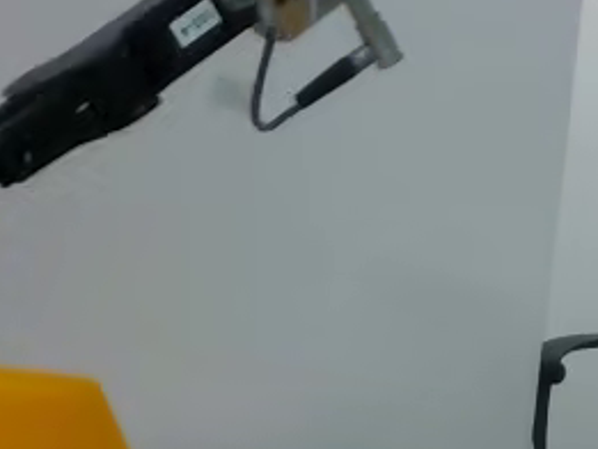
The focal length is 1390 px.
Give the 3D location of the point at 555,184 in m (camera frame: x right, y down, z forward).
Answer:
(0.153, -0.023, 0.865)

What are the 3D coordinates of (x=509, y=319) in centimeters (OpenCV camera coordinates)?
(12.9, 5.9, 87.3)

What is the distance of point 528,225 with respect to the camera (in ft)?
2.847

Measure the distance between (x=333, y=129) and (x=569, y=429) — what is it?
5.830ft

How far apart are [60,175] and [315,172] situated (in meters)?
0.164

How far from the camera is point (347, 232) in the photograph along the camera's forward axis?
87.7cm

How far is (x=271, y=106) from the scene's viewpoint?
88.0 cm

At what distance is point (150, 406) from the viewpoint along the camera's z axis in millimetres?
898

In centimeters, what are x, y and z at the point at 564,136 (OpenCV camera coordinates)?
(15.7, -5.2, 86.2)

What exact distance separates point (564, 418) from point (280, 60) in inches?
70.40

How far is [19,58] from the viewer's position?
0.894 m

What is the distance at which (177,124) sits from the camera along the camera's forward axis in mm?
886

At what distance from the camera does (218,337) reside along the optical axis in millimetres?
890

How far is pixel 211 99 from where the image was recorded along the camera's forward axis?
88.2cm

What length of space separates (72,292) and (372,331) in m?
0.196

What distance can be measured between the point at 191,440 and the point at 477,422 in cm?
18.2

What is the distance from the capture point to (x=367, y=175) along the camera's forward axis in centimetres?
87.4

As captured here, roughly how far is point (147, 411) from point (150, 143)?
17.4 cm
